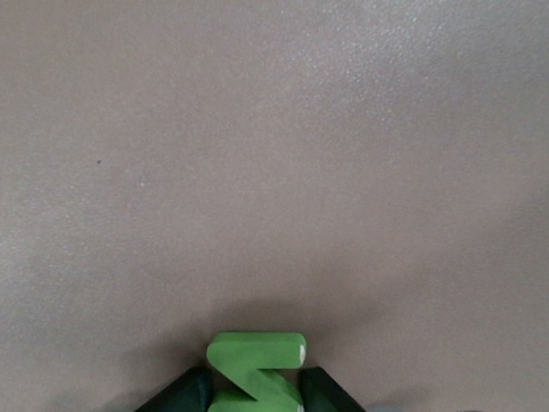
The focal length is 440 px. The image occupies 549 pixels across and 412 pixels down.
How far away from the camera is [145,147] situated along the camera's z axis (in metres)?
0.144

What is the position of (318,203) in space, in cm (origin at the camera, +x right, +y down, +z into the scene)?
(1.4, -0.1, 14.4)

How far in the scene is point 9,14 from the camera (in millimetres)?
142

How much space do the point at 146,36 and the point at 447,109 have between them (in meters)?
0.098

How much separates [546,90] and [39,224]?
0.171m

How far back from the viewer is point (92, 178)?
14.5cm

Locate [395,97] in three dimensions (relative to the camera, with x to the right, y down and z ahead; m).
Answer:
(0.039, -0.035, 0.141)

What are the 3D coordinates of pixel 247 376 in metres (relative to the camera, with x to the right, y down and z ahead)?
(-0.009, 0.055, 0.139)

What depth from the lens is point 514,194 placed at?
14.2 centimetres

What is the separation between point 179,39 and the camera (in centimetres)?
14.1

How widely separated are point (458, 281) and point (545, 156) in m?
0.049

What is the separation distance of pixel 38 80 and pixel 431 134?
127 millimetres

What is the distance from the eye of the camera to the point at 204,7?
0.140 m

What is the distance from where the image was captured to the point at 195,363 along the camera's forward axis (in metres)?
0.150

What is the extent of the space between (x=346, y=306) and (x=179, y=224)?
0.062 metres

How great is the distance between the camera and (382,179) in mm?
143

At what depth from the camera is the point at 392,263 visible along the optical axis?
0.145 m

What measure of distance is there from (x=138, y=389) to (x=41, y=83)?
0.350ft
